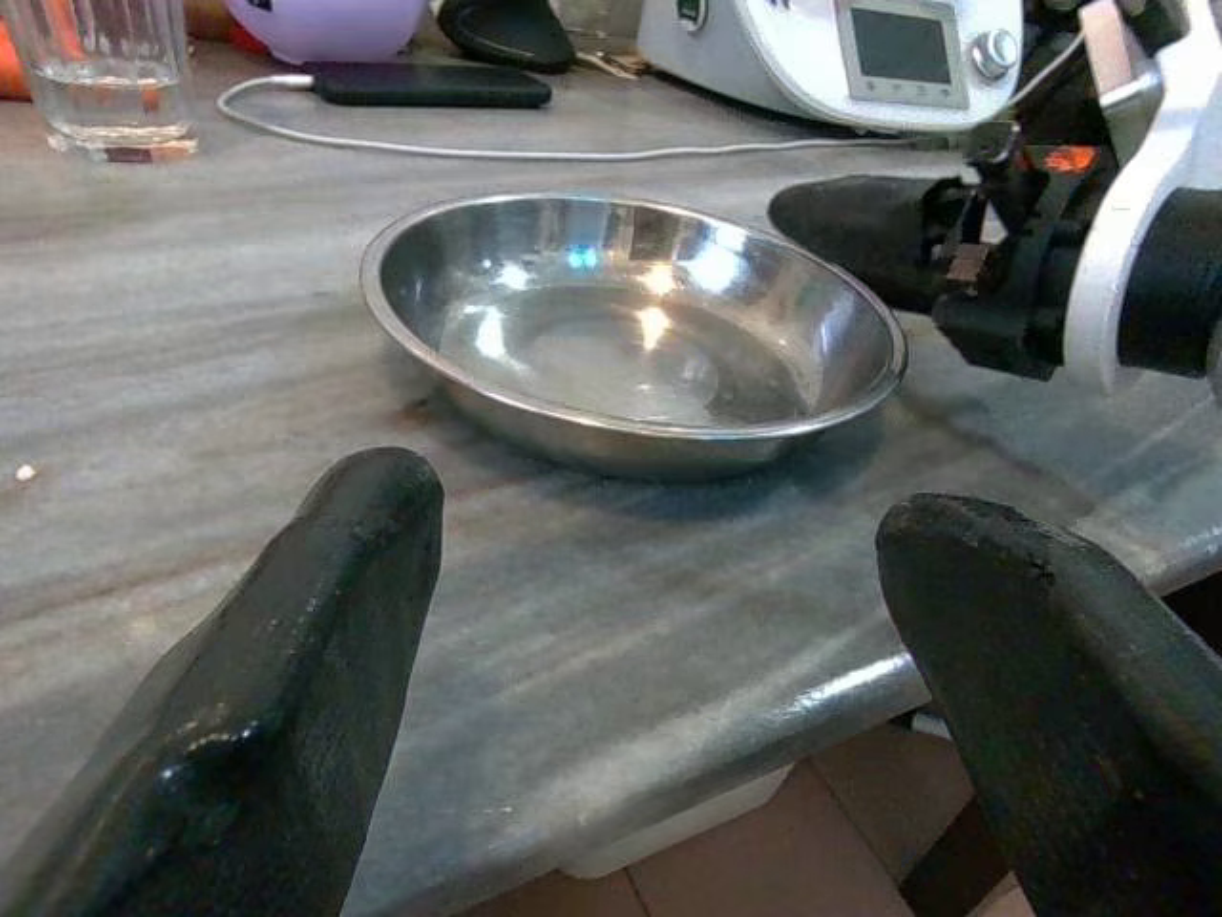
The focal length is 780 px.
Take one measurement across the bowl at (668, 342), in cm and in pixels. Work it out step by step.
Real size ≈ 13.3 cm
Opposite edges: (370, 309), (903, 368)
Size in the image = √((903 - 370)² + (368 - 309)²) = 536 px
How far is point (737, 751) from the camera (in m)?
0.133
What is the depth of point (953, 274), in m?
0.219
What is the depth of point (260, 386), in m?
0.199
